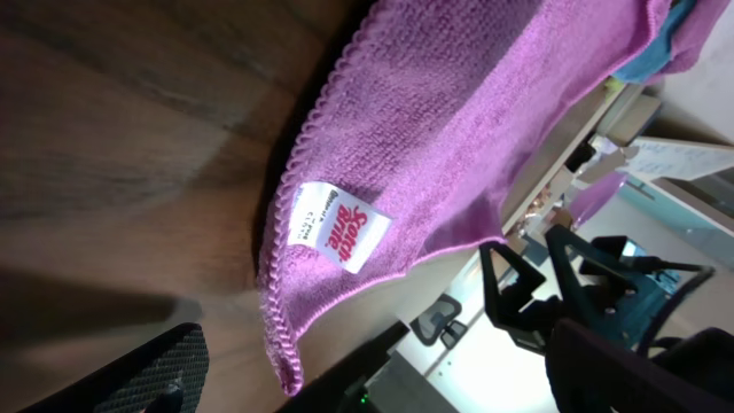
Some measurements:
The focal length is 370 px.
Is the white tag at a distance of less than 2.2 inches from the tips of the gripper fingers? Answer in JSON.
Answer: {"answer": true}
